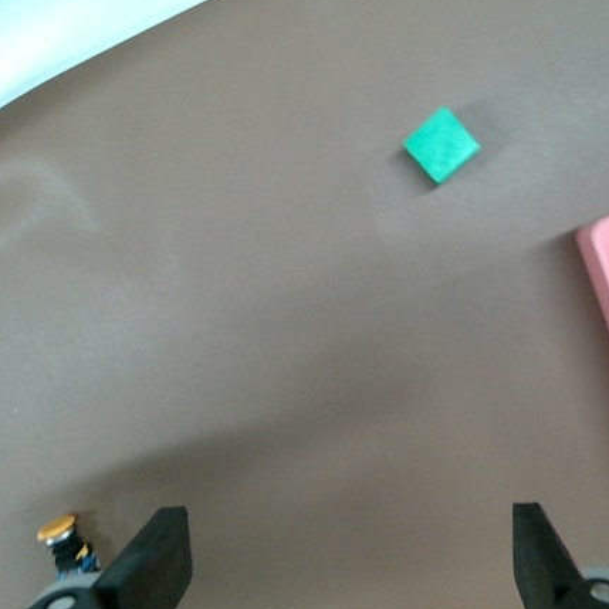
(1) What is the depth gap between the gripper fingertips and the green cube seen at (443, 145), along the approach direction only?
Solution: Ignoring sideways offset, the green cube seen at (443, 145) is ahead of the fingertips along the gripper's pointing direction by 34.3 cm.
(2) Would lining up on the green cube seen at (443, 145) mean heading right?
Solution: yes
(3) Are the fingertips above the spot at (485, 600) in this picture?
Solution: Yes.
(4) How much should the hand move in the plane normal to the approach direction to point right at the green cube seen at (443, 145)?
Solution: The in-plane displacement from the gripper axis to the green cube seen at (443, 145) amounts to 6.3 cm right and 16.8 cm up.
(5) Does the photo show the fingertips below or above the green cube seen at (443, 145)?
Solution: The fingertips appear below the green cube seen at (443, 145) in the photo.
